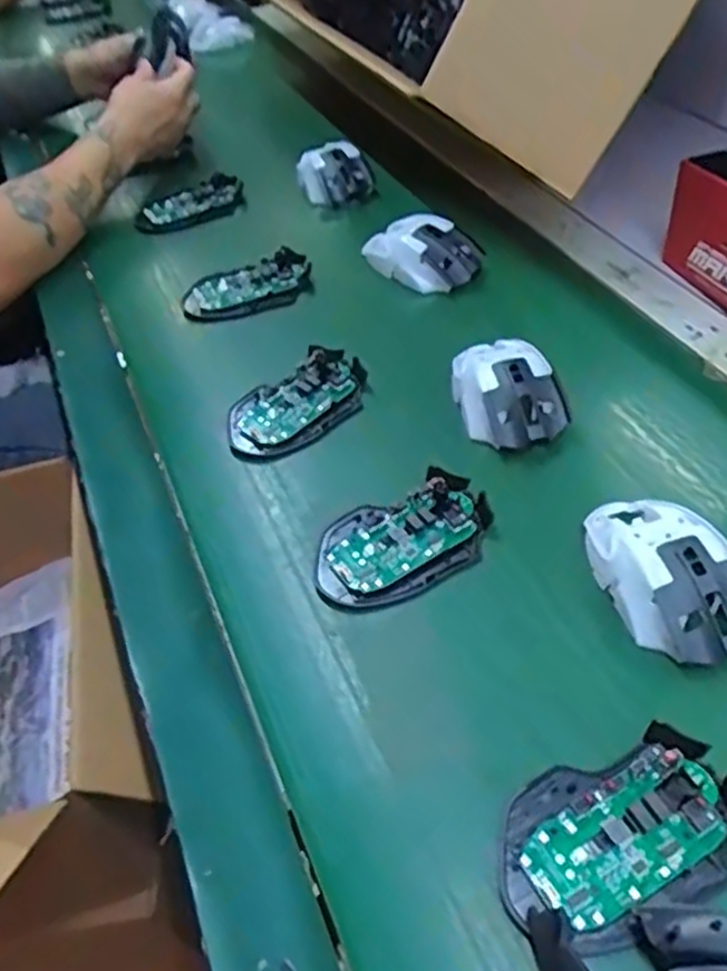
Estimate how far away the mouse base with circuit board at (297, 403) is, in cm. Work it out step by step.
Opposite edges: (233, 453), (358, 360)
True size ≈ 11.7 cm
Apparent size = sqrt((358 - 233)^2 + (453 - 360)^2) = 156 px
Focal length ≈ 750 px
Distance = focal length * true size / apparent size = 750 * 11.7 / 156 = 56.2 cm
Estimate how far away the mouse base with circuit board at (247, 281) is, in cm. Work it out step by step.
Opposite edges: (183, 313), (311, 263)
True size ≈ 12.3 cm
Apparent size = sqrt((311 - 183)^2 + (313 - 263)^2) = 137 px
Distance = focal length * true size / apparent size = 750 * 12.3 / 137 = 67.3 cm
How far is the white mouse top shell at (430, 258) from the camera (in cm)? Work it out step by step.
Opposite edges: (361, 254), (484, 254)
True size ≈ 11.0 cm
Apparent size = 484 - 361 = 123 px
Distance = focal length * true size / apparent size = 750 * 11.0 / 123 = 67.1 cm
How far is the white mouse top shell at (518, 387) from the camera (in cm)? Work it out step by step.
Opposite edges: (452, 394), (563, 394)
True size ≈ 8.0 cm
Apparent size = 563 - 452 = 111 px
Distance = focal length * true size / apparent size = 750 * 8.0 / 111 = 54.1 cm
